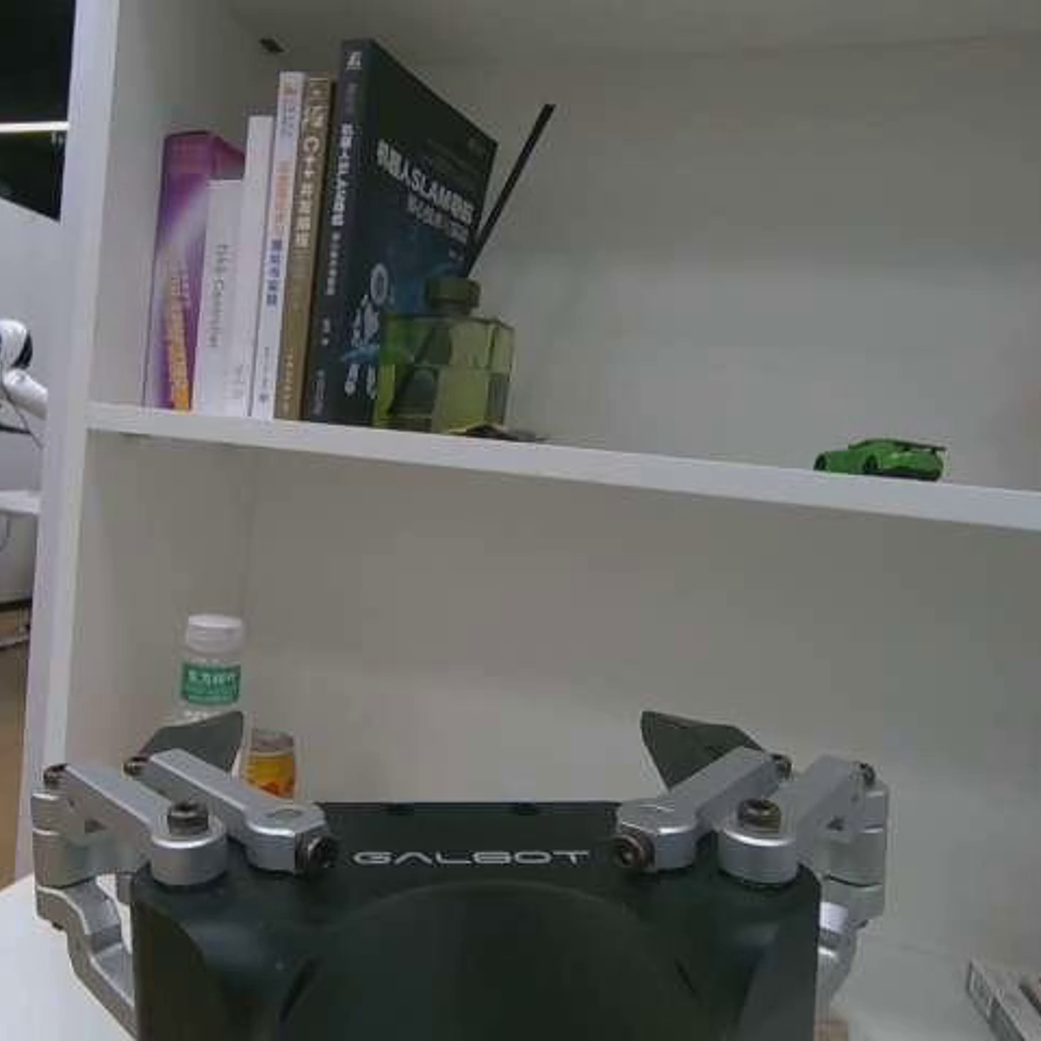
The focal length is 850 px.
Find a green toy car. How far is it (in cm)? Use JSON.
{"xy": [881, 460], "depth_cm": 47.4}
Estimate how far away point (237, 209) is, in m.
0.607
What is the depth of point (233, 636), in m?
0.593
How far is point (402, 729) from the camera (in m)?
0.779
